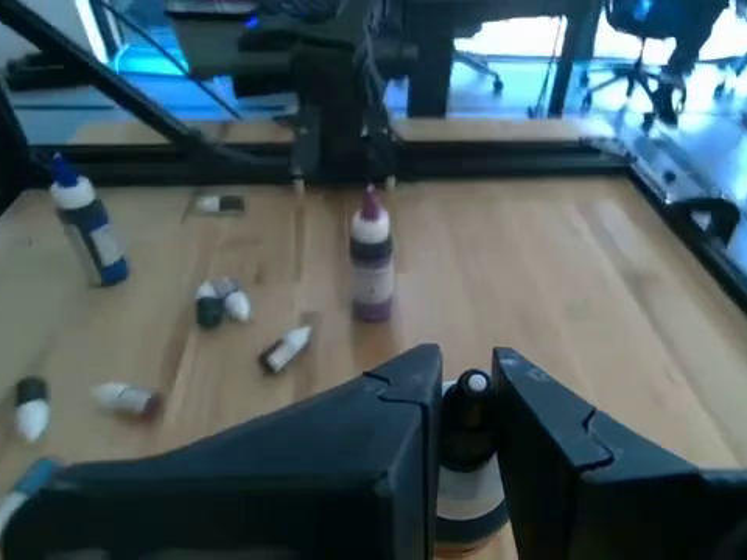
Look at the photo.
Q1. how long is the bottle at 81,212 actually, not in the image
[millimetres] A rough figure will do. Tell me briefly.
A1. Lengthwise, the bottle at 81,212 comes in at around 113 millimetres.

Q2. Depth to the bottle at 81,212, please. [millimetres] A rough figure will do. Tell me briefly.
A2. The distance between the lens and the bottle at 81,212 is 406 millimetres.

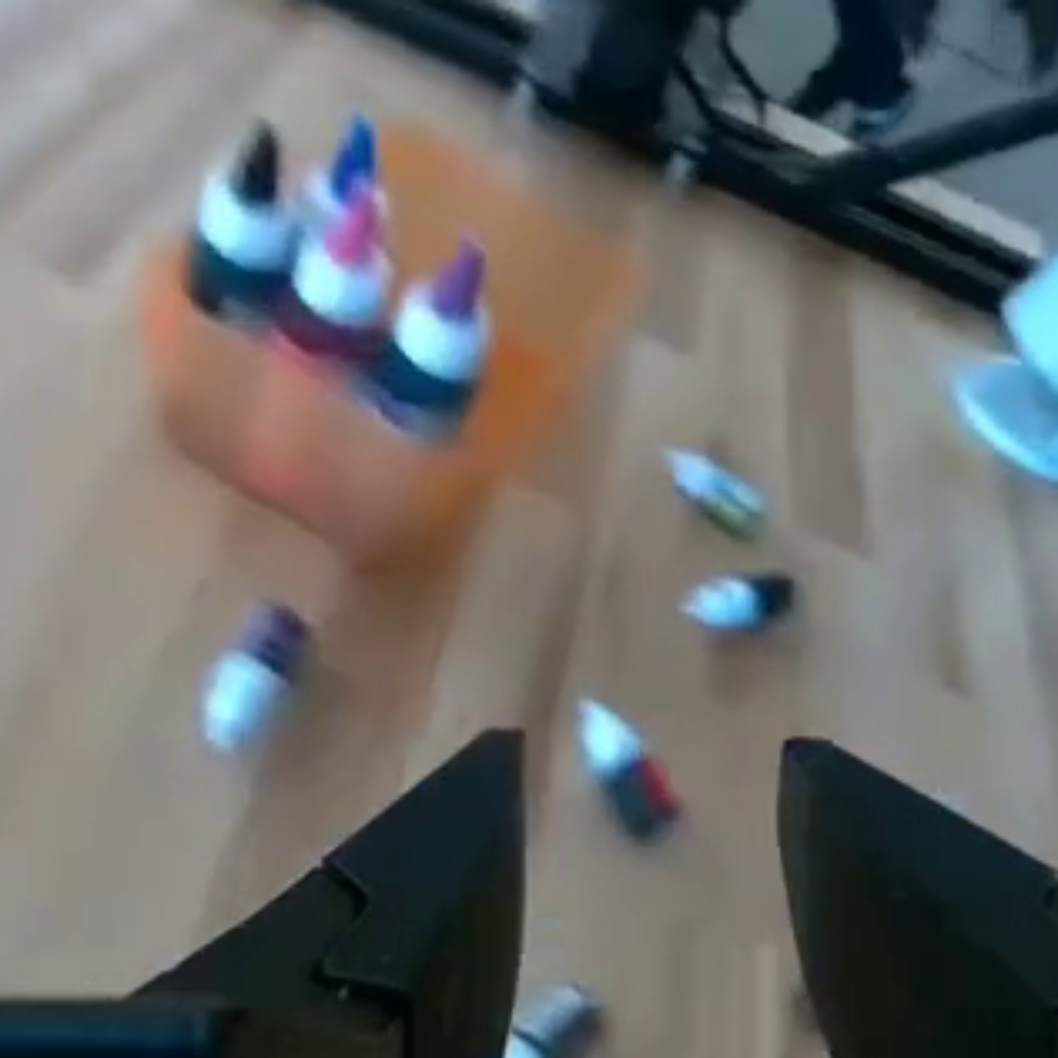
Q3. Depth to the bottle at 242,222, please. [millimetres] A rough figure will do. Tell me briefly.
A3. The distance between the lens and the bottle at 242,222 is 336 millimetres.

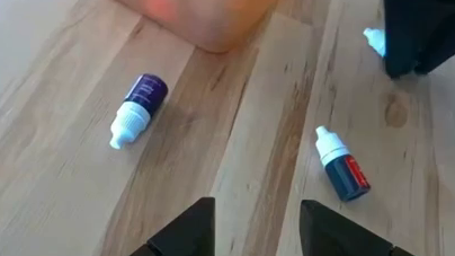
Q4. Depth to the white cap at 132,121, please. [millimetres] A rough figure will do. Tell me briefly.
A4. The distance between the lens and the white cap at 132,121 is 200 millimetres.

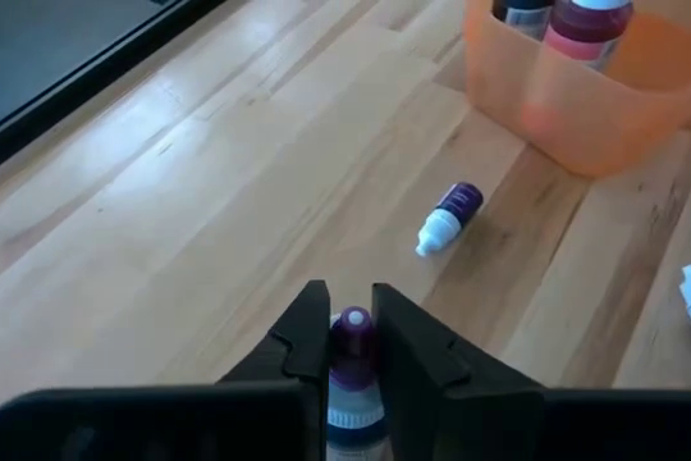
Q5. Depth to the bottle at 456,209, please. [millimetres] A rough figure will do. Tell me briefly.
A5. The distance between the lens and the bottle at 456,209 is 222 millimetres.

